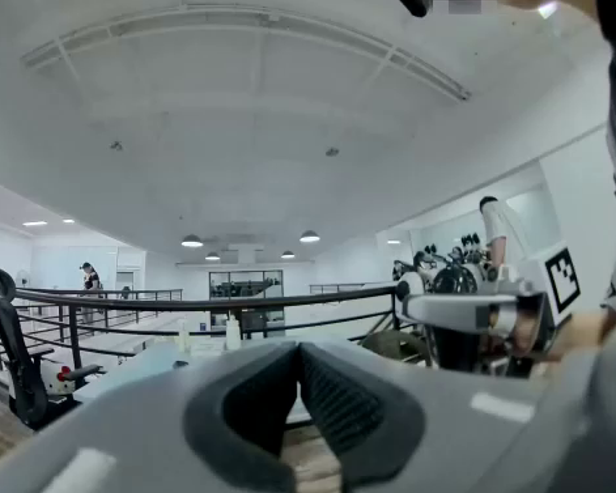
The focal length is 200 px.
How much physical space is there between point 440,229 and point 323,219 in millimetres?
3751

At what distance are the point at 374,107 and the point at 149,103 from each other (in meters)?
3.488

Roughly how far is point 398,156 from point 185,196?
5299mm

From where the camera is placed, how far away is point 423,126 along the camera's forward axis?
2.990 m

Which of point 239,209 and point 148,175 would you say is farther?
point 239,209

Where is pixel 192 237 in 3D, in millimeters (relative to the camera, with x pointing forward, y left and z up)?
(4476, 2881, 227)

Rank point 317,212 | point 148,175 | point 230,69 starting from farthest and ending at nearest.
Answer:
point 317,212 → point 148,175 → point 230,69

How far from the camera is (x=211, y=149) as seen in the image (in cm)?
331.7

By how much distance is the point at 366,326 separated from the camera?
11.013ft

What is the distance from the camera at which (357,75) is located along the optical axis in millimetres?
2157

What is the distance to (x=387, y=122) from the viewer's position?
303.6 cm

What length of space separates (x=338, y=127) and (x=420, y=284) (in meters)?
2.972

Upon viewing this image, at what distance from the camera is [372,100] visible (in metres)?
2.583

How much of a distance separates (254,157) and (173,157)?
167.9cm

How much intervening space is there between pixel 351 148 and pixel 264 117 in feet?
6.044

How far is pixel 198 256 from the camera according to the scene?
6.727 m

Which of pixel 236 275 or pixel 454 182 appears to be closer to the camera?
pixel 454 182

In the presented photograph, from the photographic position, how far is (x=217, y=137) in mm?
3062

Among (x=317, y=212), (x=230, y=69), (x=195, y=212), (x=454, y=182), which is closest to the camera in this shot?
(x=230, y=69)

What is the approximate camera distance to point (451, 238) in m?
4.544

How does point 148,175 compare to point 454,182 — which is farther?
point 148,175

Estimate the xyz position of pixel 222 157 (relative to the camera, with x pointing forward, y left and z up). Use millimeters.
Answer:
(3599, 1720, 1826)

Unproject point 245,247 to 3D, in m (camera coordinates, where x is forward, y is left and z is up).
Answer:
(7.209, 2.369, -0.052)
